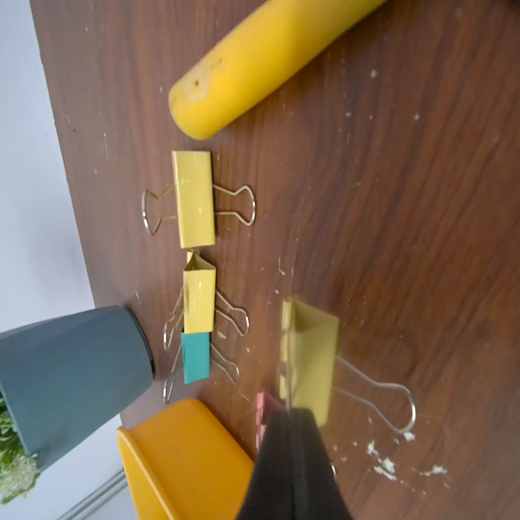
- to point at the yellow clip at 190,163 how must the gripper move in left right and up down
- left: 4.9 centimeters / up: 6.2 centimeters
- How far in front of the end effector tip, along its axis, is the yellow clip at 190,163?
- approximately 10.3 centimeters
